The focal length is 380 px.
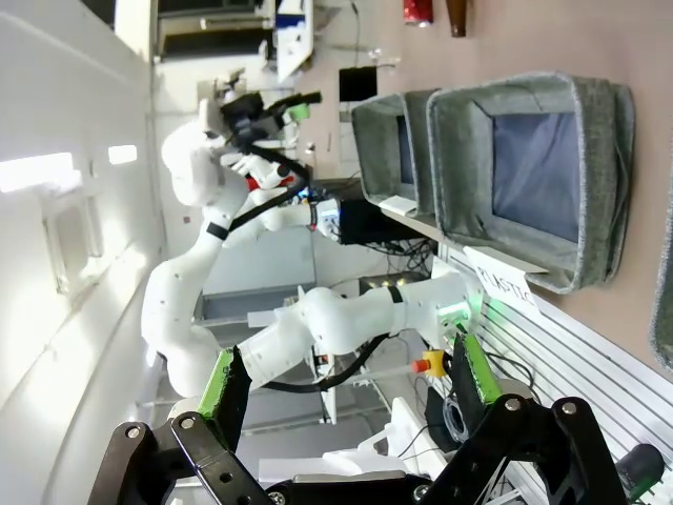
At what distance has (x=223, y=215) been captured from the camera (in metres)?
0.768

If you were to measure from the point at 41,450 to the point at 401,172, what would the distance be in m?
2.212

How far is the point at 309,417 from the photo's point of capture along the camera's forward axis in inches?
131.90

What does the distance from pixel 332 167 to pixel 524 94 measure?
1.714m

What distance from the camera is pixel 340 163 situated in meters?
2.025

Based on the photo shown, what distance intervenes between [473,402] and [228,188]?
28.78 inches

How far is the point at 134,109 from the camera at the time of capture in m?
4.111

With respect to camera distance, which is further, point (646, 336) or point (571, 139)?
point (571, 139)

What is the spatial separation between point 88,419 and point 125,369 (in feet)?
2.981

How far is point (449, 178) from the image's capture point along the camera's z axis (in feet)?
1.845

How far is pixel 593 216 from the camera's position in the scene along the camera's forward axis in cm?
30.6

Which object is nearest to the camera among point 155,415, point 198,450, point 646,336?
point 198,450

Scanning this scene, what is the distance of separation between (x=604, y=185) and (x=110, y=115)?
4.236 m

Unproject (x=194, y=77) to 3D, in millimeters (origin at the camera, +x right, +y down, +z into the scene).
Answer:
(-2160, -2757, 5062)

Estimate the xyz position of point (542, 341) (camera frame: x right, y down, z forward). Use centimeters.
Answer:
(39.6, 15.8, 65.5)

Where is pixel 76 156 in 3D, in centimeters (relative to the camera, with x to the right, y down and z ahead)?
(-211.2, -83.8, 251.8)

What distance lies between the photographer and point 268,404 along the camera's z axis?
3.499 meters

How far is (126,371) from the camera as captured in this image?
9.836 feet

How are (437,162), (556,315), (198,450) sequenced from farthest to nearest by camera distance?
(556,315)
(437,162)
(198,450)

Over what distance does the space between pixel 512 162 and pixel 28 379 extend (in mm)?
2328

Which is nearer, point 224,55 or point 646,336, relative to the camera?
point 646,336

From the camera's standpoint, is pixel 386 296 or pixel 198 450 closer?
pixel 198 450

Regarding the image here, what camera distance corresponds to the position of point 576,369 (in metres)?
0.566
